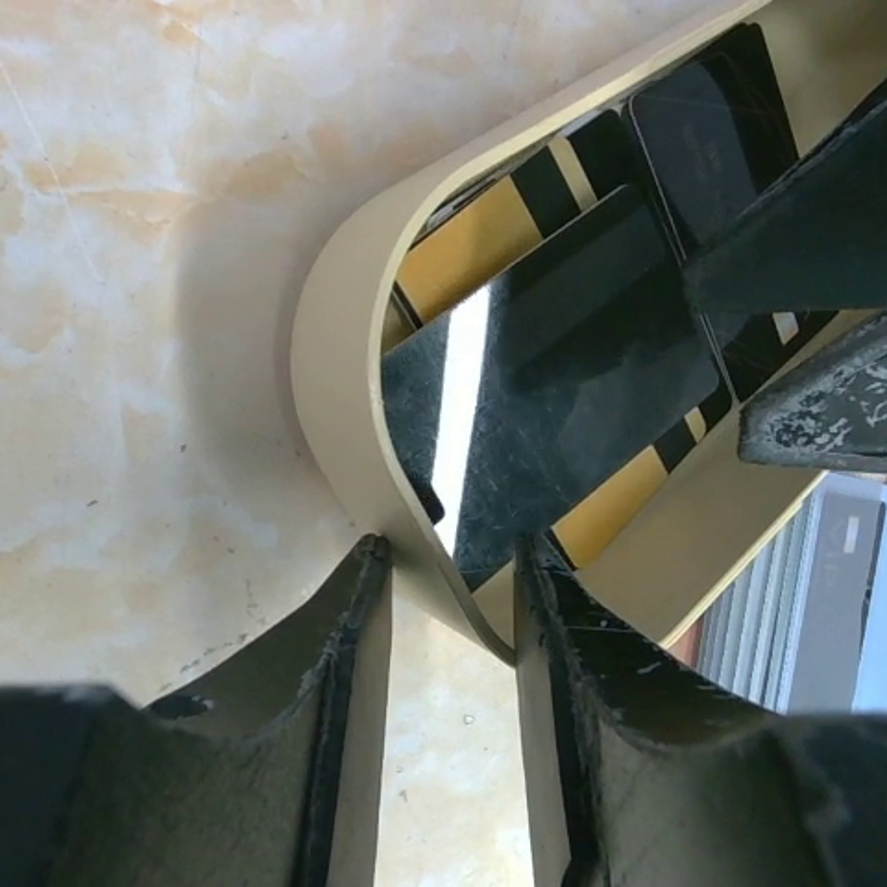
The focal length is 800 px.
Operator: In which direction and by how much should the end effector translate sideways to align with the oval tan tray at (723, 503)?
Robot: right: 66 millimeters
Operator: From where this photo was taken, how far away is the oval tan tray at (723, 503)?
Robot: 194 millimeters
